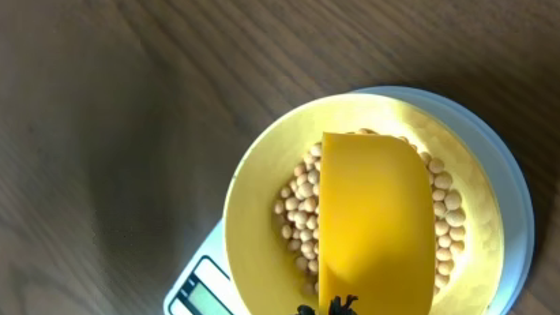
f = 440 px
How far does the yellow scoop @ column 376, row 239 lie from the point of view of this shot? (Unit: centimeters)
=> The yellow scoop @ column 376, row 239 sits about 11.1 centimeters away.
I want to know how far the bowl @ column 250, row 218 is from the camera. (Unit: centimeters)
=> It's about 21.2 centimeters away.
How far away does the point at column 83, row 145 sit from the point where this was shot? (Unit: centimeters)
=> The camera is 34.3 centimeters from the point at column 83, row 145.
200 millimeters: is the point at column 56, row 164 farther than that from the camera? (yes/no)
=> yes
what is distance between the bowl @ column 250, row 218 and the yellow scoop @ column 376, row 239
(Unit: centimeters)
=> Approximately 10.9 centimeters.
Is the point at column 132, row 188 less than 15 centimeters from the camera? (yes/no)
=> no
